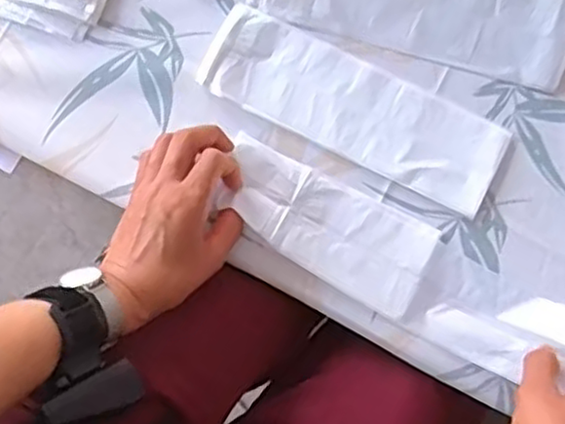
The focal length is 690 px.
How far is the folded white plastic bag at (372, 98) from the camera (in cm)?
57.8
